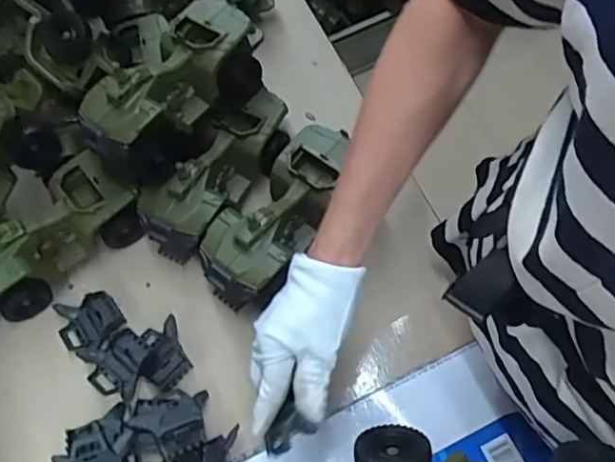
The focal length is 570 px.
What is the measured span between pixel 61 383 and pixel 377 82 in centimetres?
39.4

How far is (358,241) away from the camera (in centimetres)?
41.6

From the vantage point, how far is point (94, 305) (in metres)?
0.560

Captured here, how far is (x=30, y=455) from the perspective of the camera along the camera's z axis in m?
0.512

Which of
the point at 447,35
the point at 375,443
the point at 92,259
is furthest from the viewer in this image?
the point at 92,259

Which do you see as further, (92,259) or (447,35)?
(92,259)

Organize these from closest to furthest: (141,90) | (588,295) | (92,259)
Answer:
1. (588,295)
2. (141,90)
3. (92,259)

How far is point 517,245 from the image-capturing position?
316mm

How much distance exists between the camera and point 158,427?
1.572 ft

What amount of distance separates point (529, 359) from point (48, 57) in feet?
1.633

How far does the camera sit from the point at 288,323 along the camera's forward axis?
0.413 meters

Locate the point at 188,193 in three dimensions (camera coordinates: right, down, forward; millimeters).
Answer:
(-109, -34, 533)

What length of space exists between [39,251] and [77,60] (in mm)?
182

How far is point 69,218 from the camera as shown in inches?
21.62

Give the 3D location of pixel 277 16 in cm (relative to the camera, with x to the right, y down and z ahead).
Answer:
(-3.5, -26.2, 70.7)

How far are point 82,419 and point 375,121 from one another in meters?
0.373

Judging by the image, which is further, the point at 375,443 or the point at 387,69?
the point at 387,69

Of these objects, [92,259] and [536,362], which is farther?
[92,259]

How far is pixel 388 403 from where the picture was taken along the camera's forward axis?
50.2 cm

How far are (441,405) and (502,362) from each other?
0.388 feet

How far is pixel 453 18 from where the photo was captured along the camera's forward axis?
37.6cm

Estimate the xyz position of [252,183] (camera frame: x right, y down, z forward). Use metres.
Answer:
(-0.057, -0.050, 0.607)

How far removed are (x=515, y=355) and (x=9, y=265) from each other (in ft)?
1.440
